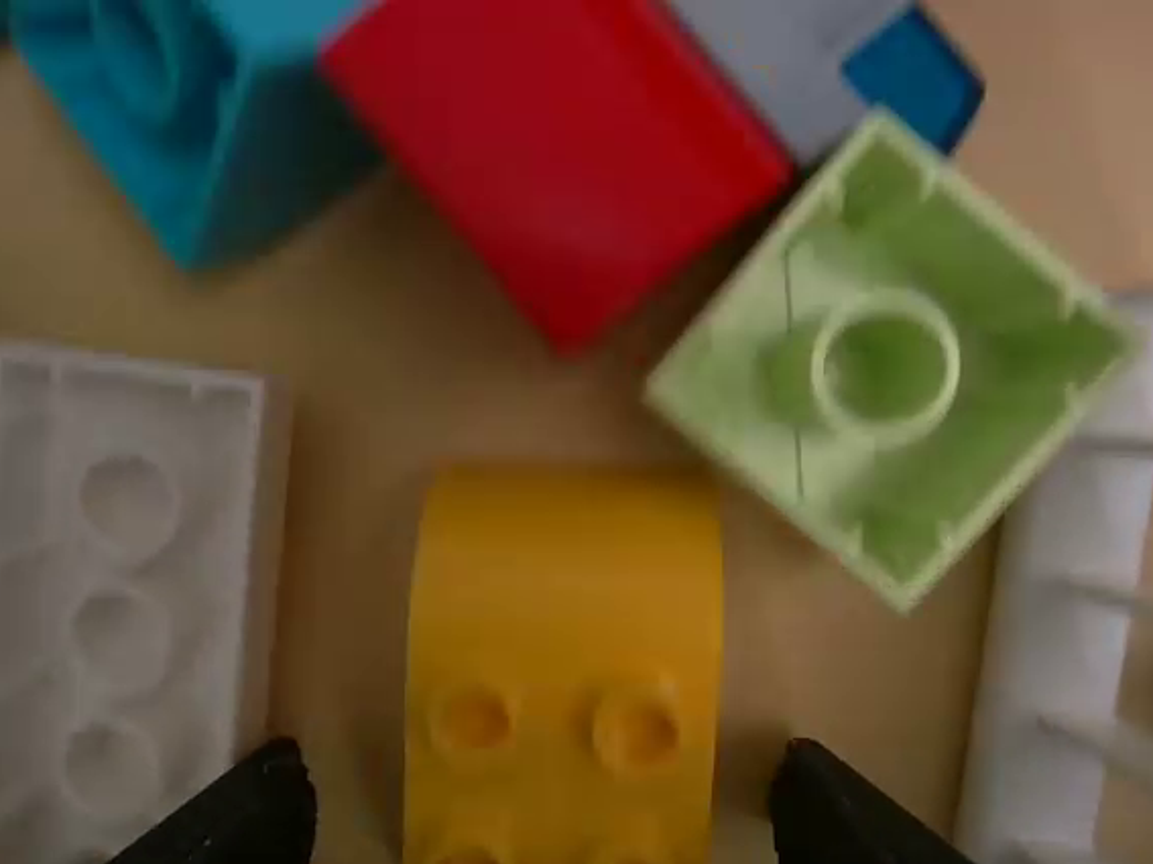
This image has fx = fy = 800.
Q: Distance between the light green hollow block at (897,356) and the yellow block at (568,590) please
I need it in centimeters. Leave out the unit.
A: 4.0
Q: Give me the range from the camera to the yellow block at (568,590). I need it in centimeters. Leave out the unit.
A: 7.9
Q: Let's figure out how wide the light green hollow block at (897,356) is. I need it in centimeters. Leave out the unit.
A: 3.2
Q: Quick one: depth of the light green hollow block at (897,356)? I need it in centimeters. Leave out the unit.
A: 7.7
